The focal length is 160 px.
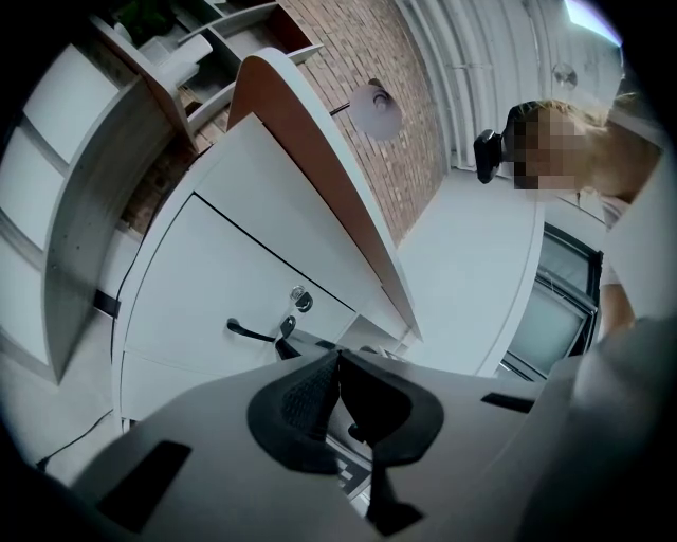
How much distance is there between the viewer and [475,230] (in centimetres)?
111.8

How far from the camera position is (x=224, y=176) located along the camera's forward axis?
0.334 feet

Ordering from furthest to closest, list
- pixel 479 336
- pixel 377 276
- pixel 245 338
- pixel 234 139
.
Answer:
1. pixel 479 336
2. pixel 377 276
3. pixel 245 338
4. pixel 234 139

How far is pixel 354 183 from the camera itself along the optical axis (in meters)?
0.11

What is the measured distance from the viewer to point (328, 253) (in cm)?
20.4

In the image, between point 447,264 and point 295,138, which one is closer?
point 295,138

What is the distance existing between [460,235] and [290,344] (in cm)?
155.4

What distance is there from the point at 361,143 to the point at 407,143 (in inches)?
19.67

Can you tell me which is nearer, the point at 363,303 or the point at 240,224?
the point at 240,224

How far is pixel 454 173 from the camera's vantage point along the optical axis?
1524 millimetres

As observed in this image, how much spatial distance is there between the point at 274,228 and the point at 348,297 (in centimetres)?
17.2

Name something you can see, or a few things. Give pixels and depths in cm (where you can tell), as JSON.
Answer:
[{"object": "key lock", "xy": [303, 301]}, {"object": "black handle", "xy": [252, 332], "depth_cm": 16.4}]

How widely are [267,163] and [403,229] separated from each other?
1.45 metres

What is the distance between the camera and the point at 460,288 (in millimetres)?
997

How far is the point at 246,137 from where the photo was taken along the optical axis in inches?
3.82

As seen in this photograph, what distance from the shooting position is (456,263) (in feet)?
3.59

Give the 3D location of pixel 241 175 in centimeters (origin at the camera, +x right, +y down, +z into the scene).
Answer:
(-7.9, -8.0, 10.9)

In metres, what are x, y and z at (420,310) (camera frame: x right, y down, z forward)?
(0.610, 0.287, 1.075)
